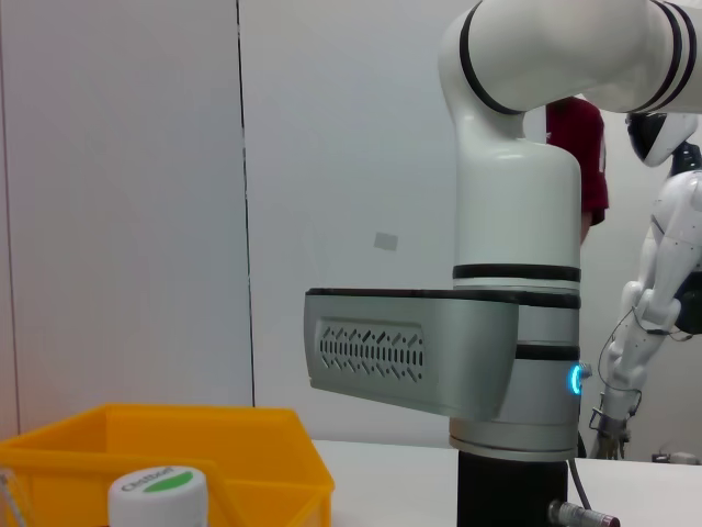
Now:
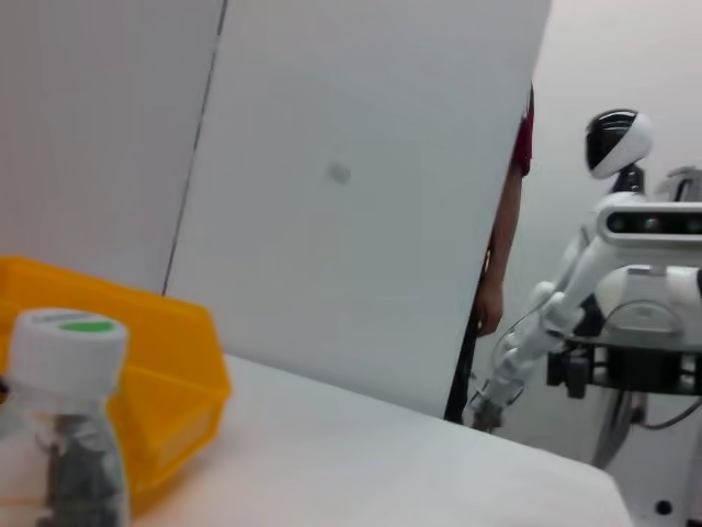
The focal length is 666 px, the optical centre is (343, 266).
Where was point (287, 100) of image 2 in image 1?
[321, 188]
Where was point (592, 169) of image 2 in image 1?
[644, 158]
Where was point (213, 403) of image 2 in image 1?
[319, 500]
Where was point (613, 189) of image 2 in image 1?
[672, 172]
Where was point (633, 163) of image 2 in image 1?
[684, 141]
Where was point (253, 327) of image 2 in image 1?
[345, 409]
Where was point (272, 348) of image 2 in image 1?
[368, 425]
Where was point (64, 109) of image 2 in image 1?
[124, 258]
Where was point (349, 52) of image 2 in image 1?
[365, 128]
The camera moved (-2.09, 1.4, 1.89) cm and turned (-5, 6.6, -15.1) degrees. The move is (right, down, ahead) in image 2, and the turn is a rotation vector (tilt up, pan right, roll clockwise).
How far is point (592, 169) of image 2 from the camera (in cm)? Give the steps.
Match in image 1: (644, 158)
Lens distortion: small
Corrected for the turn = (644, 158) rotated by (5, -6.6, 15.1) degrees = (584, 175)
Disparity in x = 584 - 592 = -8 px, too small to triangulate
Depth ≈ 209.0 cm
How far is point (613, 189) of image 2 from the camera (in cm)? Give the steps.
Match in image 1: (672, 172)
Lens distortion: small
Corrected for the turn = (672, 172) rotated by (5, -6.6, 15.1) degrees = (605, 195)
Disparity in x = 605 - 613 = -8 px, too small to triangulate
Depth ≈ 206.9 cm
